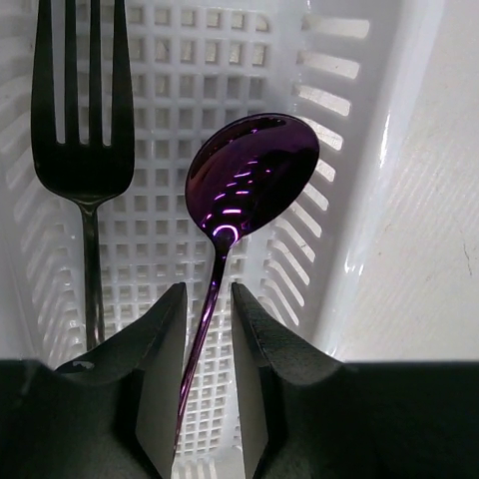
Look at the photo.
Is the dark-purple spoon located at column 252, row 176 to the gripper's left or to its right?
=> Right.
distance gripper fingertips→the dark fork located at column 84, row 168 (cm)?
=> About 6.4 cm.
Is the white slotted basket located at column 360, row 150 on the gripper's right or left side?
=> Right.
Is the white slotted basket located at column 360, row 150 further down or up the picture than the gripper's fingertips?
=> Up.
